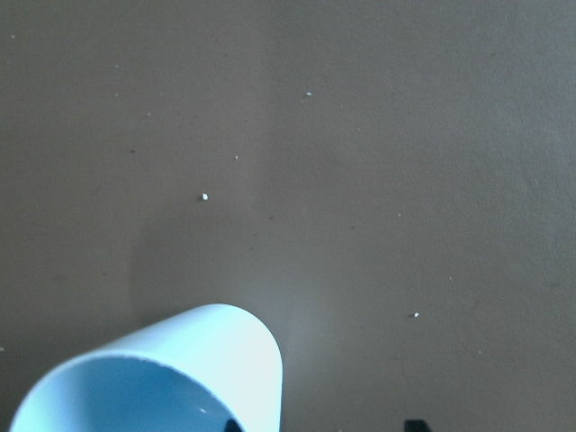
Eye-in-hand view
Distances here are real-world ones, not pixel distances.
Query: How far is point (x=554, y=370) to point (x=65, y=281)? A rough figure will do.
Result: 23 cm
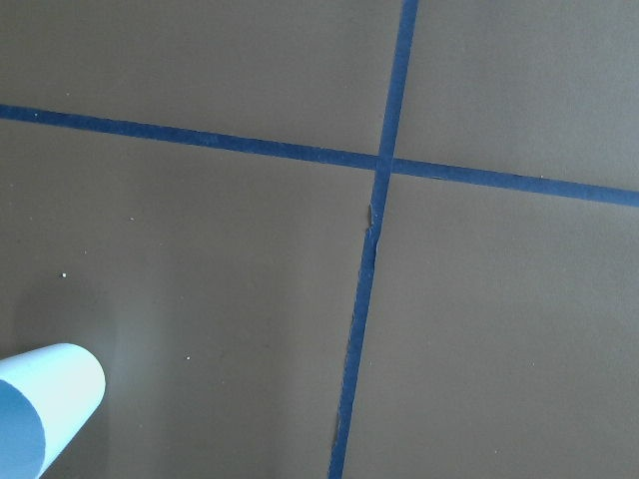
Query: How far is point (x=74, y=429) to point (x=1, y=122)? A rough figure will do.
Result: 22 cm
